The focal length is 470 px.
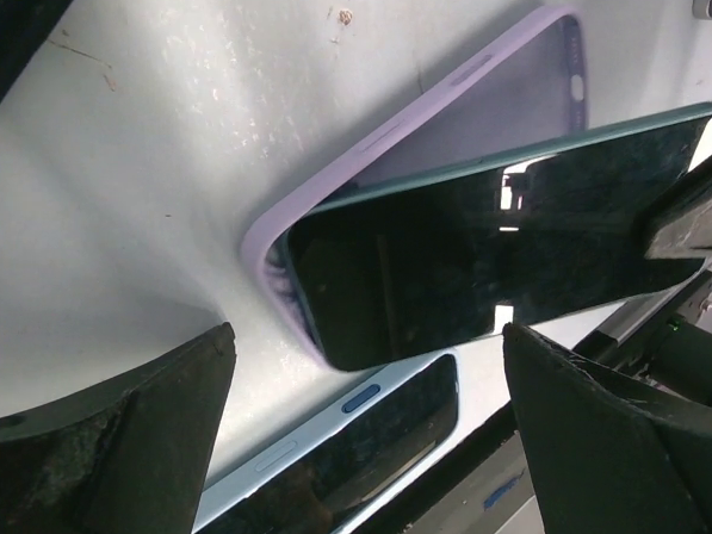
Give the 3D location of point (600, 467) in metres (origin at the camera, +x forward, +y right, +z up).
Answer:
(0.083, 0.045, -0.037)

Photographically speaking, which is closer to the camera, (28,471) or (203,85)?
(28,471)

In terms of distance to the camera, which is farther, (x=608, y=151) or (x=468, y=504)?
(x=468, y=504)

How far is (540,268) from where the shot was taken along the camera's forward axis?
158 millimetres

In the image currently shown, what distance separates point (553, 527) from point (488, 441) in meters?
0.229

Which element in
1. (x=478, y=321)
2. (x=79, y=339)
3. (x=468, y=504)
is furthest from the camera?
(x=468, y=504)

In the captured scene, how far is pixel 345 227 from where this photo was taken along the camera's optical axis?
14.0 centimetres

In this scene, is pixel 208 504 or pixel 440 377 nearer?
pixel 208 504

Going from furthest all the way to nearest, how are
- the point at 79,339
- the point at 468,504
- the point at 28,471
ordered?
the point at 468,504, the point at 79,339, the point at 28,471

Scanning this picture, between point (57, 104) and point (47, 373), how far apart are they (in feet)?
0.228

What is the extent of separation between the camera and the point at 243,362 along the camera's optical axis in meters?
0.162

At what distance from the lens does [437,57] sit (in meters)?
0.158

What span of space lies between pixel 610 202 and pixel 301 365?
123 millimetres

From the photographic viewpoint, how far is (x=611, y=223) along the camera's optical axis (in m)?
0.152

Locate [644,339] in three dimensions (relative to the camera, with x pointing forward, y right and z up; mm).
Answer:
(401, 256, -64)

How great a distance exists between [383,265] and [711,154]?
110mm

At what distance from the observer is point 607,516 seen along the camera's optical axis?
0.081 meters

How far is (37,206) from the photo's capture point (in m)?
0.109

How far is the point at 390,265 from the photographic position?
150 millimetres

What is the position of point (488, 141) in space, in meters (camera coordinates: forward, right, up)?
(0.189, 0.054, 0.051)

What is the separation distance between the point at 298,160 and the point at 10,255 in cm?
7.7

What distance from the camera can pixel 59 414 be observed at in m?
0.079
